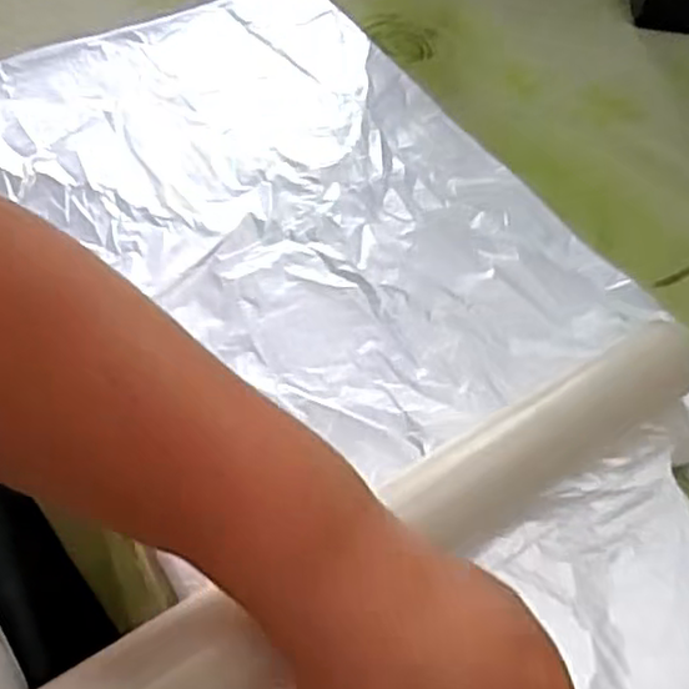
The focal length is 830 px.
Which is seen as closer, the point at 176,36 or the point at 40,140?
the point at 40,140

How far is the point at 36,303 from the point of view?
269 mm

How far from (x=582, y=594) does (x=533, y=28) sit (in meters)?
0.47

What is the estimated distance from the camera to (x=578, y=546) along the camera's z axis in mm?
406

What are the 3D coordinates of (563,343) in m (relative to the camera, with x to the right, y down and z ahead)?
(0.116, -0.002, 0.474)

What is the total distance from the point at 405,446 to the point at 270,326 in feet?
0.32

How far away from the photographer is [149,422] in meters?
0.27

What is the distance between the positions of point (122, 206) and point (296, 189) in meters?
0.11

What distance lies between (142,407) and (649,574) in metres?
0.25

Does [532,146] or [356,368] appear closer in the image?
[356,368]

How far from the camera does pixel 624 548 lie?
409mm

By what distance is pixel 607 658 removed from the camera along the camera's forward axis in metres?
0.38

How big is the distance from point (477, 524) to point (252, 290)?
176 millimetres

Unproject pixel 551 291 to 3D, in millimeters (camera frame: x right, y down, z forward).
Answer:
(116, -32, 495)

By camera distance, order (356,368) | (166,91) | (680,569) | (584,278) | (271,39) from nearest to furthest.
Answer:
1. (680,569)
2. (356,368)
3. (584,278)
4. (166,91)
5. (271,39)

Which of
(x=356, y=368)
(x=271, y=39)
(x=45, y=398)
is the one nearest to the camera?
(x=45, y=398)

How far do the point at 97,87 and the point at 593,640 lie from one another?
0.44 meters

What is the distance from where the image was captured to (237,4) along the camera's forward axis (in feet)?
2.05

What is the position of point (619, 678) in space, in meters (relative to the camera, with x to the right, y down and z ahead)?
(0.111, 0.136, 0.380)

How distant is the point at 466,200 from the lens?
533mm

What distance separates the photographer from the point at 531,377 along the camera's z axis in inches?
17.99

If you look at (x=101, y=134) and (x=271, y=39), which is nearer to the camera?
(x=101, y=134)

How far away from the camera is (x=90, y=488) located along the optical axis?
0.27 metres
